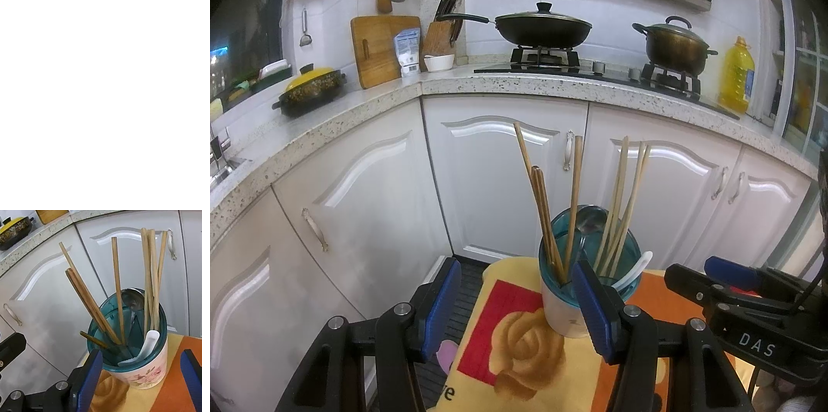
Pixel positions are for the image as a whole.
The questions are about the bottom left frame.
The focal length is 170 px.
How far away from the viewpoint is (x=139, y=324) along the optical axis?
0.861 ft

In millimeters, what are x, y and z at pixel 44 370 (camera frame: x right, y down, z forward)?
(-268, 261, 686)

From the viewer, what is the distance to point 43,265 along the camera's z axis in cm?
60.3

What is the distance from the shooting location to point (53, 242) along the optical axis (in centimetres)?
60.4

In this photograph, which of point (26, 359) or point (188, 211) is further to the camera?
point (26, 359)

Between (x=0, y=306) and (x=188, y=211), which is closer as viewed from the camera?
(x=188, y=211)

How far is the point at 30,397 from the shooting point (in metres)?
0.076

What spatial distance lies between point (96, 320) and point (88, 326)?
0.606m

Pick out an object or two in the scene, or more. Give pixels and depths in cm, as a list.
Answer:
- metal spoon [133,299]: 24.7 cm
- yellow-lidded pan [12,233]: 71.9 cm
- teal insert [133,366]: 19.5 cm
- white spoon [147,346]: 18.7 cm

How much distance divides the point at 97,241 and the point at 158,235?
280 millimetres

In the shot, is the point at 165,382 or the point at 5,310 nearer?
the point at 165,382

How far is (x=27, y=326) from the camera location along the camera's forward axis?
0.602 meters

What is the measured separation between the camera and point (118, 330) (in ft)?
0.914

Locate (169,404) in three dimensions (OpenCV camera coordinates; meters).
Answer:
(0.109, 0.161, 0.232)

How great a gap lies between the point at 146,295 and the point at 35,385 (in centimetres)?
67.0

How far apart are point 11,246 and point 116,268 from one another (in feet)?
2.651

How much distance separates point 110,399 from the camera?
0.287m

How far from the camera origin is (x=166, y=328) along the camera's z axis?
0.201 metres
